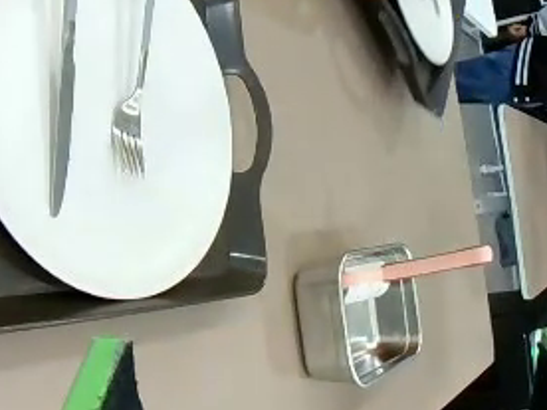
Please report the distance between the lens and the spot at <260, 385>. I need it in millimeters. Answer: Maybe 604 millimeters.
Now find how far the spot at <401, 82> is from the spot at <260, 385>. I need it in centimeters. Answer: The distance is about 54.8 centimeters.
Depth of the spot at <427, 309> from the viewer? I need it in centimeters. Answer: The camera is 96.1 centimeters from the spot at <427, 309>.
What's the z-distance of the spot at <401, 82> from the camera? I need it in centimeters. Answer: Looks like 99.8 centimeters.
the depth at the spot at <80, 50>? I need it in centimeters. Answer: I'd say 45.3 centimeters.
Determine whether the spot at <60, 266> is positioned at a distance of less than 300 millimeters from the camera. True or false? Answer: False.
